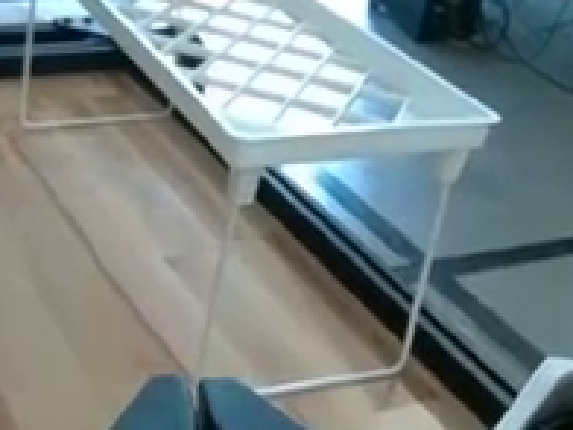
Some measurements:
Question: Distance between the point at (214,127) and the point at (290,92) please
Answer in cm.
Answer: Straight line: 6.0 cm.

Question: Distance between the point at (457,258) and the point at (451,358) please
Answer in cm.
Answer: Straight line: 183.8 cm.

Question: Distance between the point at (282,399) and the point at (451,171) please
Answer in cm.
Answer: Straight line: 14.3 cm.

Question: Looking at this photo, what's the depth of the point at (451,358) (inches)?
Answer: Approximately 20.8 in.

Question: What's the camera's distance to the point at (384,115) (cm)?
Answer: I'd estimate 44.6 cm.

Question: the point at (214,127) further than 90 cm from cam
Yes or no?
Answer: no

